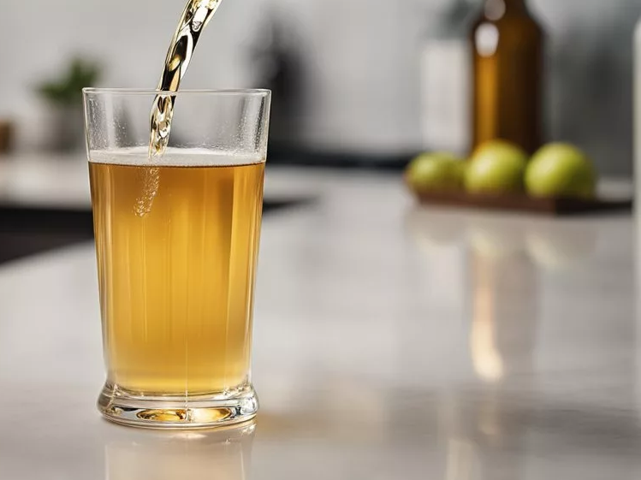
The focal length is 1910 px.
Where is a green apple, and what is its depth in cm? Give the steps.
Position in the image: (560, 172)
Opposite edges: (525, 170), (596, 174)
Apparent size = √((596 − 525)² + (174 − 170)²) = 71 px
True size ≈ 6.0 cm
Depth = focal length × true size ÷ apparent size = 1910 × 6.0 ÷ 71 = 161.4 cm
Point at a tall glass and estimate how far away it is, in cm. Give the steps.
Position in the image: (178, 255)
Opposite edges: (178, 92), (178, 426)
Apparent size = 426 − 92 = 334 px
True size ≈ 17.0 cm
Depth = focal length × true size ÷ apparent size = 1910 × 17.0 ÷ 334 = 97.2 cm
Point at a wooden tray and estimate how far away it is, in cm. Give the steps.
Position in the image: (522, 203)
Opposite edges: (418, 198), (631, 207)
Apparent size = √((631 − 418)² + (207 − 198)²) = 213 px
True size ≈ 18.0 cm
Depth = focal length × true size ÷ apparent size = 1910 × 18.0 ÷ 213 = 161.4 cm
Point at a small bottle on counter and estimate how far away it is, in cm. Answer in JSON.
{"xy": [507, 45], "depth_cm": 177.6}
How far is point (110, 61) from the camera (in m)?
2.344
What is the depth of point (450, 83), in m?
1.952
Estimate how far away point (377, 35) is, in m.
2.181
